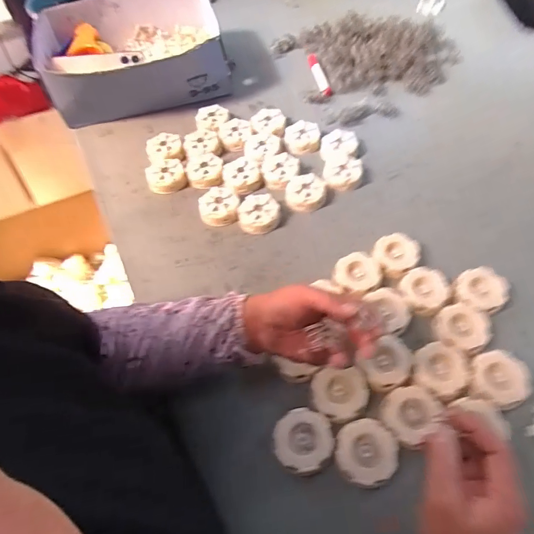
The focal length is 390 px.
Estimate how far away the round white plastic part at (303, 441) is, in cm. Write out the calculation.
Endpoints: (303, 407), (303, 475)
True span: about 7.4 cm
Span in pixels = 475 - 407 = 68 px
Depth = focal length * true span / span in pixels = 390 * 7.4 / 68 = 42.4 cm
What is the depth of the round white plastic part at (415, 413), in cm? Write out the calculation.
Endpoints: (388, 393), (433, 432)
True span: about 6.4 cm
Span in pixels = sqrt((433 - 388)^2 + (432 - 393)^2) = 60 px
Depth = focal length * true span / span in pixels = 390 * 6.4 / 60 = 41.6 cm
